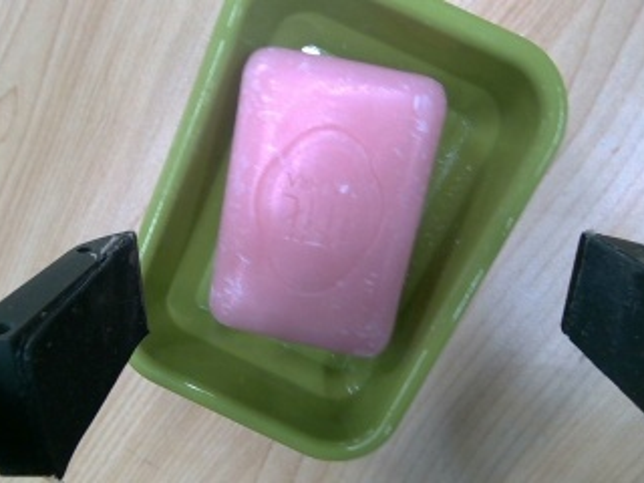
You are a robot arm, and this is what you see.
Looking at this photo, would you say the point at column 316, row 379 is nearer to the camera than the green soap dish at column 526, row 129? No.
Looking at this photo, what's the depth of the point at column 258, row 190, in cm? 10.9 centimeters.
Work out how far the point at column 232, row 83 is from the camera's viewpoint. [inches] 4.7 inches.
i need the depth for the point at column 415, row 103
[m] 0.105 meters.
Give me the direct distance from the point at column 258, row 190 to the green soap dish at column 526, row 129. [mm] 71 millimeters.
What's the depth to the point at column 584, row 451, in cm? 16.1 centimeters.
